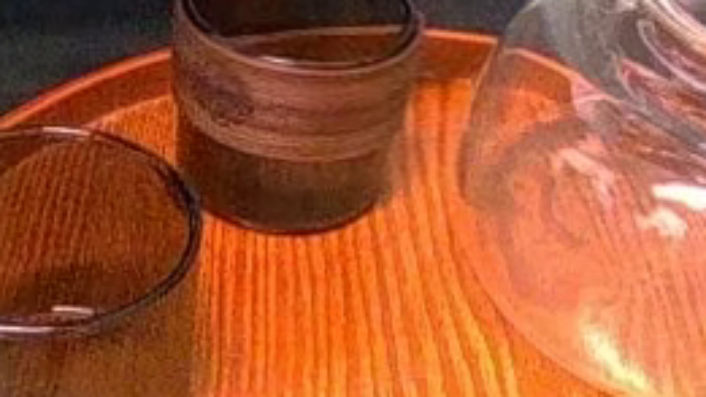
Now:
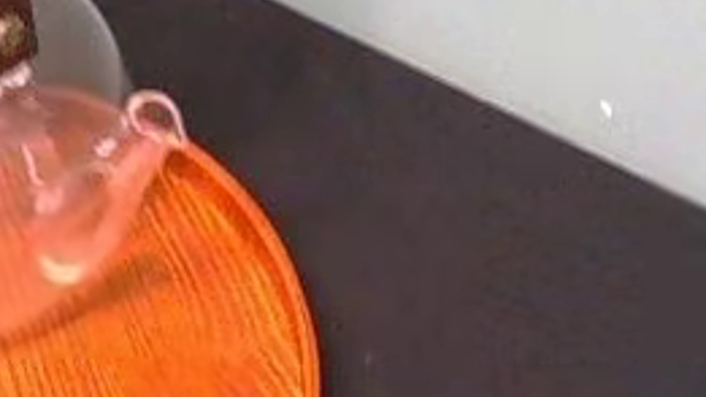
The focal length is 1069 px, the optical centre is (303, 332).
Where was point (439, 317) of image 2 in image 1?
out of view
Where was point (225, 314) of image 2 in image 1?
out of view
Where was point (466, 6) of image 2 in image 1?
out of view
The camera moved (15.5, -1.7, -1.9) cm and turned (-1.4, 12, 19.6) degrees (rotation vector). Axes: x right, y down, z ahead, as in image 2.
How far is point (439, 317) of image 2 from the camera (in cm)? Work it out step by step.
In image 1: out of view, so can't triangulate
Estimated depth ≈ 33.6 cm
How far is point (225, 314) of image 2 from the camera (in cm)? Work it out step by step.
In image 1: out of view, so can't triangulate
Estimated depth ≈ 33.0 cm
